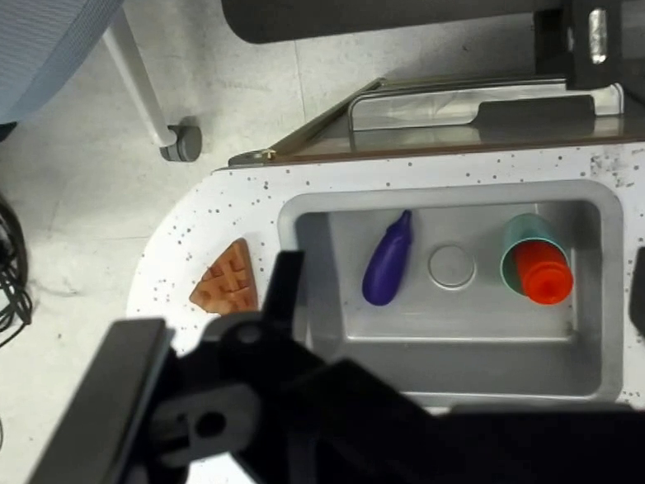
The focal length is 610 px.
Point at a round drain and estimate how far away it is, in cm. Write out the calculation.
Pixel: (452, 266)
Edges: (435, 251), (466, 282)
Size in pixels = √((466 − 435)² + (282 − 251)²) = 44 px
True size ≈ 3.9 cm
Depth = focal length × true size ÷ size in pixels = 610 × 3.9 ÷ 44 = 54.1 cm
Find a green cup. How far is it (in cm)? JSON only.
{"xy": [525, 228], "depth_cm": 47.0}
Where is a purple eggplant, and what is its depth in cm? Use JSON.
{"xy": [388, 261], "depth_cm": 52.6}
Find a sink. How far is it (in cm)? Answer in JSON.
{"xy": [452, 197], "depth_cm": 44.0}
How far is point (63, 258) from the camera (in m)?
1.24
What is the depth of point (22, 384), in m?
1.38
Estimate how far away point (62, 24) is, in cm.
57.5
